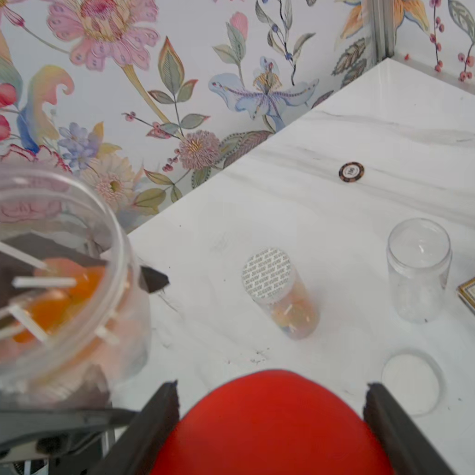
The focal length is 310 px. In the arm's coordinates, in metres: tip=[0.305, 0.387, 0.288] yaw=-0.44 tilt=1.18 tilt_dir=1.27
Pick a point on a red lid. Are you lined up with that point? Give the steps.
Red lid: pixel (270, 444)
Spot straight below the gripper: (273, 407)
Offset right in the picture ~ 0.005 m
Offset up in the picture ~ -0.010 m
Picture right, in the arm's axes = (cos(yaw), sin(yaw)) = (cos(-0.44), sin(-0.44)) = (0.905, -0.426)
Picture up, in the arm's axes = (-sin(yaw), cos(yaw)) = (0.426, 0.905)
Move = offset right * picture right + offset up * picture up = 0.005 * (0.905, -0.426) + (-0.010) * (0.426, 0.905) = (0.000, -0.011) m
New position = tip + move = (0.305, 0.387) + (0.000, -0.011) = (0.305, 0.376) m
Length of the move = sqrt(0.000**2 + (-0.011)**2) = 0.011 m
Lined up (within 0.02 m)? 0.011 < 0.02, so yes
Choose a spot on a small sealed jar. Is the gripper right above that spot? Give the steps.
Small sealed jar: pixel (282, 296)
Spot straight below the gripper: (273, 407)
Offset right in the picture ~ -0.044 m, after correcting for the viewing angle (in raw pixels, the point is right of the landing spot)
Offset up in the picture ~ 0.126 m
Picture right, in the arm's axes = (cos(yaw), sin(yaw)) = (cos(-0.44), sin(-0.44)) = (0.905, -0.426)
Picture up, in the arm's axes = (-sin(yaw), cos(yaw)) = (0.426, 0.905)
Move = offset right * picture right + offset up * picture up = -0.044 * (0.905, -0.426) + 0.126 * (0.426, 0.905) = (0.014, 0.133) m
New position = tip + move = (0.305, 0.387) + (0.014, 0.133) = (0.319, 0.520) m
Length of the move = sqrt(0.014**2 + 0.133**2) = 0.134 m
Lined up (within 0.02 m)? 0.134 >= 0.02, so no
